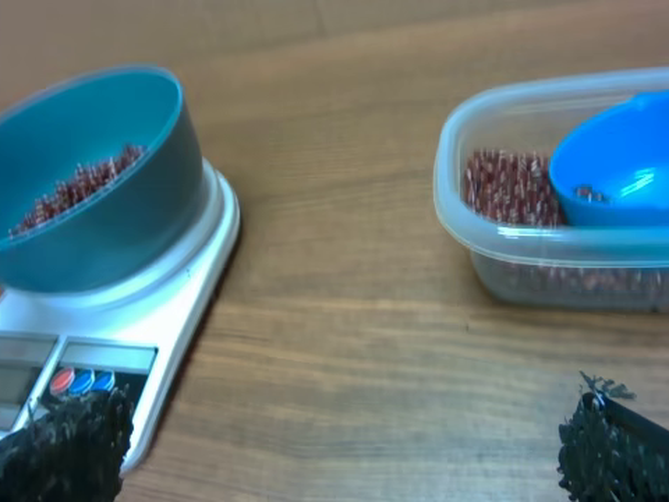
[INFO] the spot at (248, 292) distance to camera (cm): 29.5
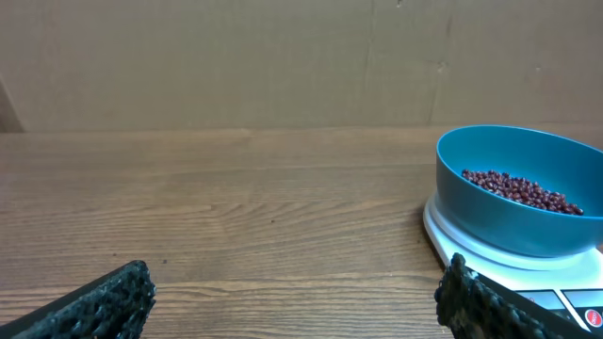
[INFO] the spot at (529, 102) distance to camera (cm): 62.2
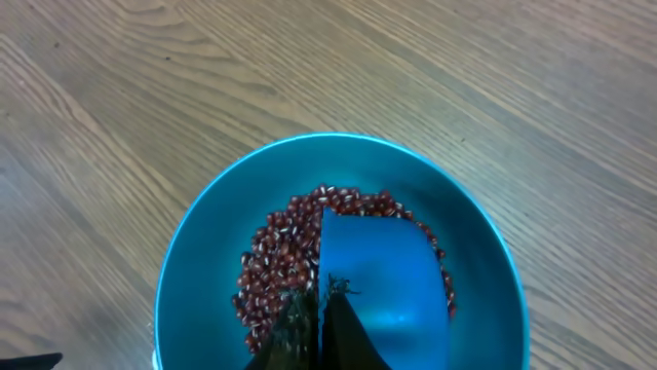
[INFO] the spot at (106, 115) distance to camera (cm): 30.4
